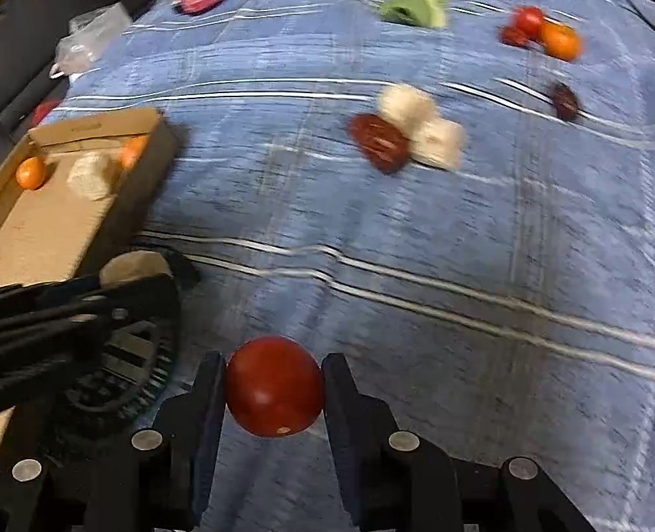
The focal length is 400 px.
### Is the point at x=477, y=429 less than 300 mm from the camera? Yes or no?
yes

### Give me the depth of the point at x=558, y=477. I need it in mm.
137

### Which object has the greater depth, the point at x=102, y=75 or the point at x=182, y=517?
point at x=102, y=75

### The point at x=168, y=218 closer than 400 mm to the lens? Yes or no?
yes

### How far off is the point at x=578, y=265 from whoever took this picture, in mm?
178

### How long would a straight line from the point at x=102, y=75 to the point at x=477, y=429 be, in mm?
495

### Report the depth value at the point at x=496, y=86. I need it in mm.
245

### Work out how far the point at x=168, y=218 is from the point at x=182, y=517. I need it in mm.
221

